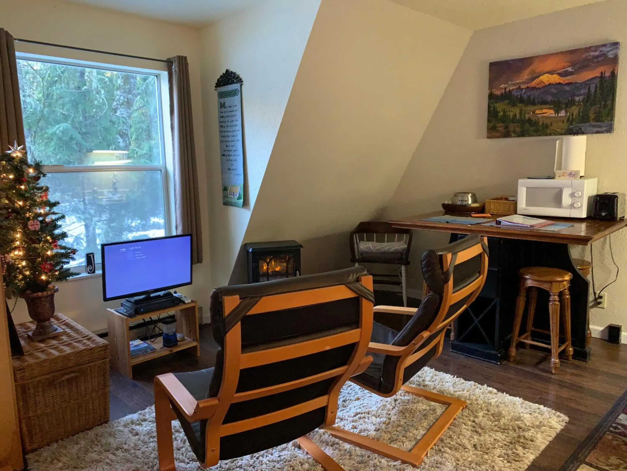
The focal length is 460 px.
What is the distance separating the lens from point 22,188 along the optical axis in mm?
2322

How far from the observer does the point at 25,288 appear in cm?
234

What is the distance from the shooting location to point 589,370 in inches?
115

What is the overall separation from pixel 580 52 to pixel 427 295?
94.8 inches

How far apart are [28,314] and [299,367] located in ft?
7.66

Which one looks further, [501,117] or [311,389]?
[501,117]

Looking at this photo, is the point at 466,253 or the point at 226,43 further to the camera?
the point at 226,43

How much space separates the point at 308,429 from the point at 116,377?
1739 mm

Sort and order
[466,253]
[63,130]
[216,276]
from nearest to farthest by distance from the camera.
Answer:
[466,253] → [63,130] → [216,276]

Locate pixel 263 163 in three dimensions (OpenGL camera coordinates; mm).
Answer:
(-355, 512, -3250)

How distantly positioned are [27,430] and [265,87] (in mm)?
2361

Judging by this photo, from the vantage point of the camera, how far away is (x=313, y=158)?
347 cm

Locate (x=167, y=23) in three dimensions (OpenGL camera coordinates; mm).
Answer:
(-1108, 1601, -3469)

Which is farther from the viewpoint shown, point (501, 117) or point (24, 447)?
point (501, 117)

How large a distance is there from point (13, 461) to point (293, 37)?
8.67 ft

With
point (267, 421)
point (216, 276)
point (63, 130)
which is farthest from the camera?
point (216, 276)

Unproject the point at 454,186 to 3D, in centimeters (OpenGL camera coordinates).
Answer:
(125, 43, -404)

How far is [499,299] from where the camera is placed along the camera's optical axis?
3.04 meters

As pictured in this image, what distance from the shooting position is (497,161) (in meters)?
3.75

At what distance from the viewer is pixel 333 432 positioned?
7.25 ft

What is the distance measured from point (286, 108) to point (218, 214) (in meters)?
1.23

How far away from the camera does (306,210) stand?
12.8 ft

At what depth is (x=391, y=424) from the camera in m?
2.35
